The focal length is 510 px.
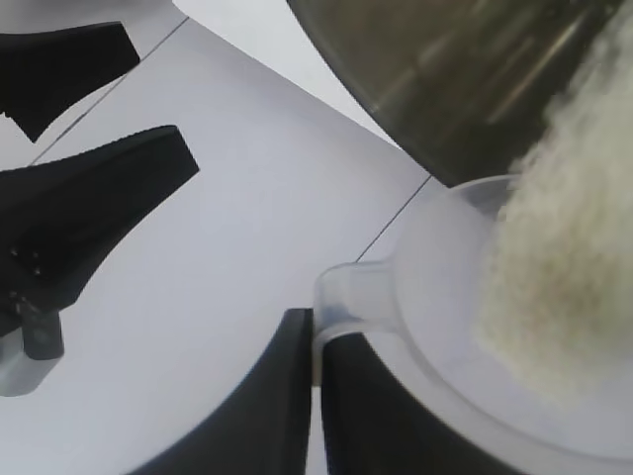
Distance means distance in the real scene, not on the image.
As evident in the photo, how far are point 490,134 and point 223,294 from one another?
0.389m

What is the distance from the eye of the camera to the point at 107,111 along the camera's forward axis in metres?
0.678

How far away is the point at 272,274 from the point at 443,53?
1.204ft

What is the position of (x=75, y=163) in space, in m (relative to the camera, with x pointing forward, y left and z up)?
(0.162, 0.078, 0.019)

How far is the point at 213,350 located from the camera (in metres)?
0.511

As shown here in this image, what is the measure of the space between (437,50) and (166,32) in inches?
23.83

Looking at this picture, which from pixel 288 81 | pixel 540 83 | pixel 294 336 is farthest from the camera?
pixel 288 81

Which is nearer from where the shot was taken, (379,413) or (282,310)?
(379,413)

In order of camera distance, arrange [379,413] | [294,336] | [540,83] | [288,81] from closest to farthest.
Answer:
[379,413]
[294,336]
[540,83]
[288,81]

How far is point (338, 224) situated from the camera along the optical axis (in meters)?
0.543

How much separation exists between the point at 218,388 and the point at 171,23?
499mm

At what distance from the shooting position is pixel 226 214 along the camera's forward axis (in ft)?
1.893

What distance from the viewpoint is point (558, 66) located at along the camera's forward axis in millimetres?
196

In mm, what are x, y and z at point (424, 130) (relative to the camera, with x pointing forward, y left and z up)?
(205, -41, 38)

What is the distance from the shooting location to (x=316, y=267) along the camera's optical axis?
1.729ft

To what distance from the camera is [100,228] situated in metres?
0.178

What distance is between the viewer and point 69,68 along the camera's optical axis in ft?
0.870

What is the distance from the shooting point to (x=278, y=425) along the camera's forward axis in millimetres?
73

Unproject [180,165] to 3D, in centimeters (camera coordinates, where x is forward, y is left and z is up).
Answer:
(18.9, 5.3, 2.2)

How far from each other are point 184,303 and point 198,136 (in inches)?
8.44

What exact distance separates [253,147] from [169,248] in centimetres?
15.3

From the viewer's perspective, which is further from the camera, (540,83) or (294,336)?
(540,83)

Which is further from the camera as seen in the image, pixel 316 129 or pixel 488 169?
pixel 316 129
